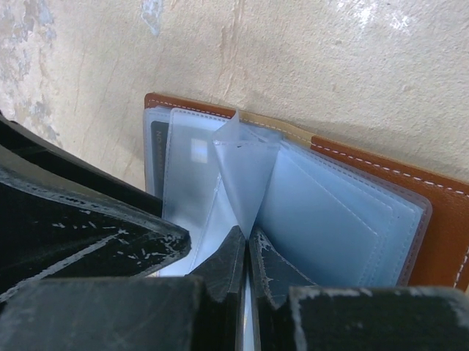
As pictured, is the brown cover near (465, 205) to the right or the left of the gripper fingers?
Right.
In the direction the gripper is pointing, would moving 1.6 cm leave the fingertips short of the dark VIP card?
Yes.
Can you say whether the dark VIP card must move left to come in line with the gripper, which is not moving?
No.
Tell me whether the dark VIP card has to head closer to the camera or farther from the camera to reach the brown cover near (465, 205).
Closer.
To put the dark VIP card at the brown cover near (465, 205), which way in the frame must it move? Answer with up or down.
Down.
